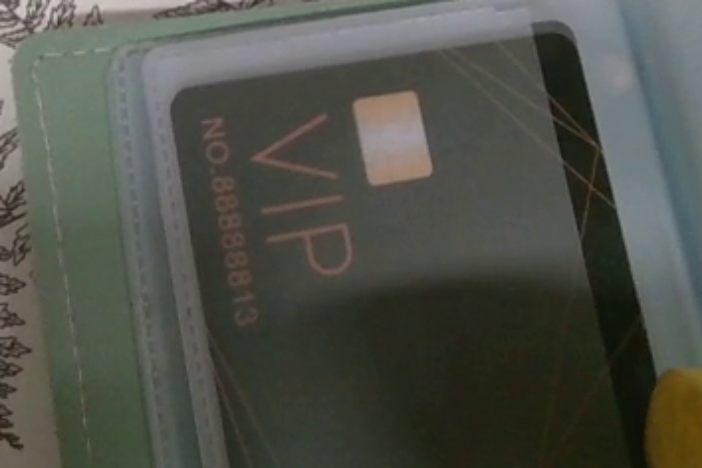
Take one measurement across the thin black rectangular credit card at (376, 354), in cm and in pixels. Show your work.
Real size ≈ 5.3 cm
Edge pixels: (217, 381), (640, 310)
Size in the image = √((640 - 217)² + (381 - 310)²) = 429 px
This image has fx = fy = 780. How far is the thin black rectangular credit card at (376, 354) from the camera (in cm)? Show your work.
Distance = focal length × real size / size in the image = 780 × 5.3 / 429 = 9.6 cm
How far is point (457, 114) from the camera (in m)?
0.098
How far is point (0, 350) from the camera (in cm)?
10.2
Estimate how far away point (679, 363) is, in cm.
9.5
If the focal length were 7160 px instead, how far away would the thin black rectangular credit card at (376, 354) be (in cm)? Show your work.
Distance = focal length × real size / size in the image = 7160 × 5.3 / 429 = 88.5 cm
